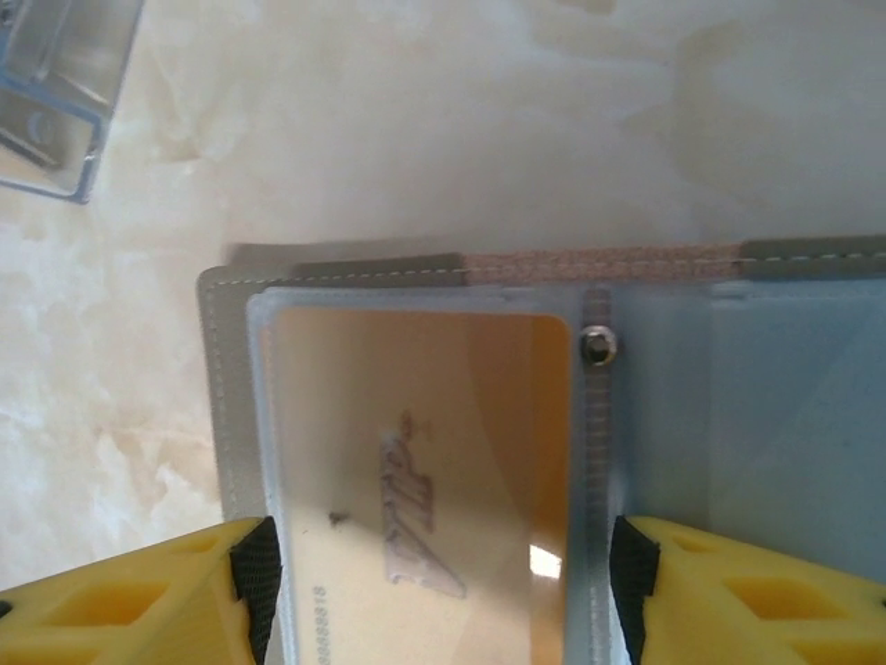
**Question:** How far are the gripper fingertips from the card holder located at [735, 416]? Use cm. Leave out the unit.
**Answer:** 5.2

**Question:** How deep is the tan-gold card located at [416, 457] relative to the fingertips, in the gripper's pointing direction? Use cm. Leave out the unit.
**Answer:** 0.8

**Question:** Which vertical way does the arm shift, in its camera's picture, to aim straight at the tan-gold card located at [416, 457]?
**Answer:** up

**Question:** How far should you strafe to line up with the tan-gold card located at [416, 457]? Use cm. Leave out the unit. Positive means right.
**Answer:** -0.5

